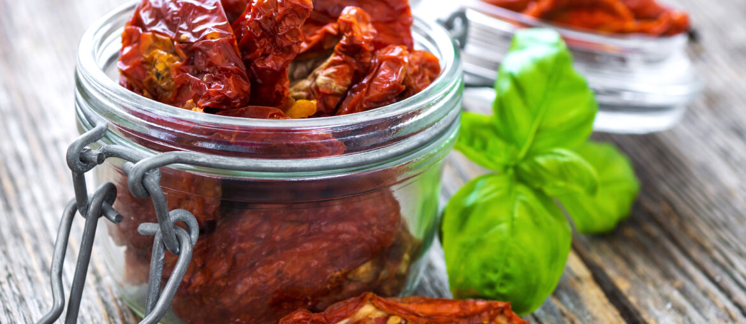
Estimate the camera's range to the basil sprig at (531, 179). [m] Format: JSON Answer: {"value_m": 0.258}
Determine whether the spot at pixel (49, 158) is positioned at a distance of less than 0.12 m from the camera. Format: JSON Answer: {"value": false}
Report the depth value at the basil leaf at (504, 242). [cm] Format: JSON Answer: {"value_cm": 24.4}
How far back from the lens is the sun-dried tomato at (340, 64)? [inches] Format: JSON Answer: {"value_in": 8.9}
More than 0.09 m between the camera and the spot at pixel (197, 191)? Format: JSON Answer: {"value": true}
